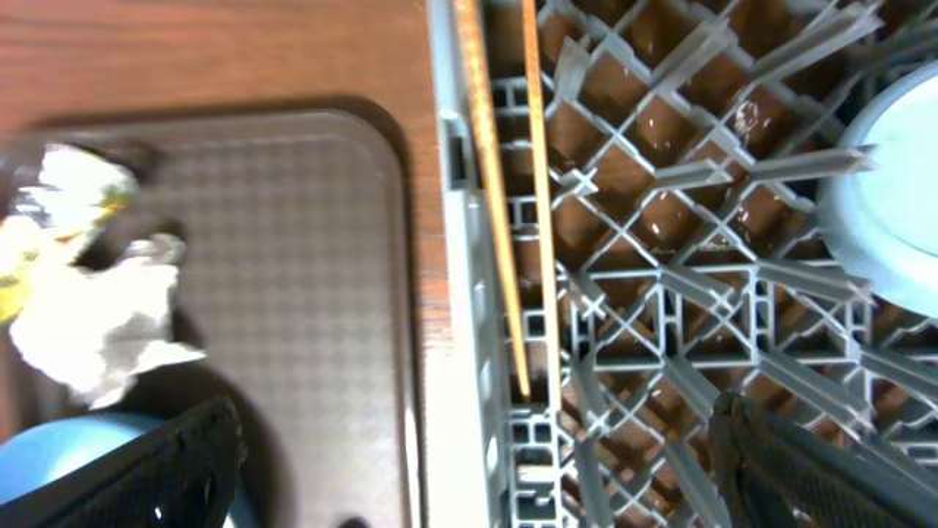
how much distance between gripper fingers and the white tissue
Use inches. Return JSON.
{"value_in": 12.9}

